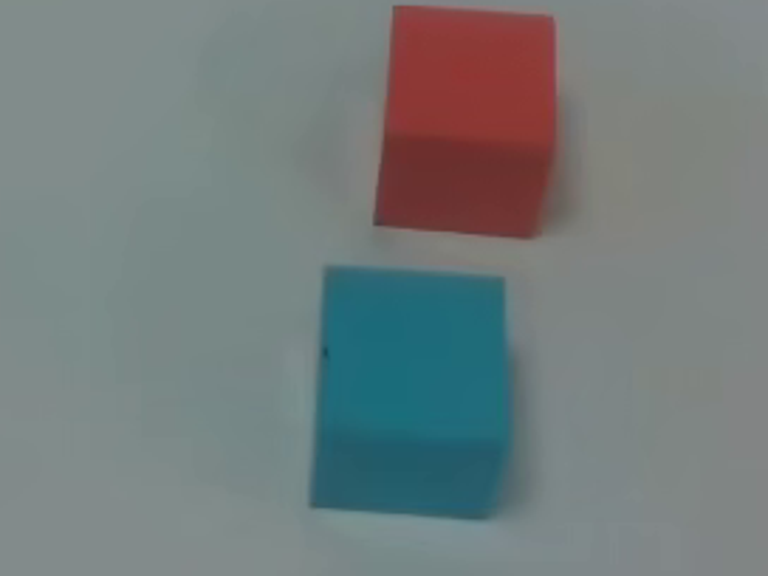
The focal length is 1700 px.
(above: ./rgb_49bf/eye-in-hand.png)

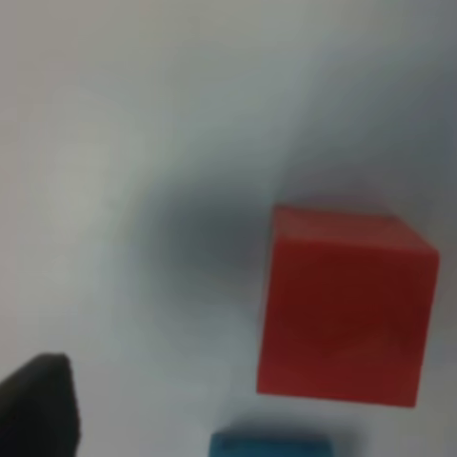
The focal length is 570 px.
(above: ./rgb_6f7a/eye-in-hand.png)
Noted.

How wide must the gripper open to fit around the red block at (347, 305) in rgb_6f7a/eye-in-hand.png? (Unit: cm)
3.6 cm

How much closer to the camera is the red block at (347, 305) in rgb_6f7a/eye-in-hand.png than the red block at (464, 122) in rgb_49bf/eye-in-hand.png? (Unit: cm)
25.7 cm

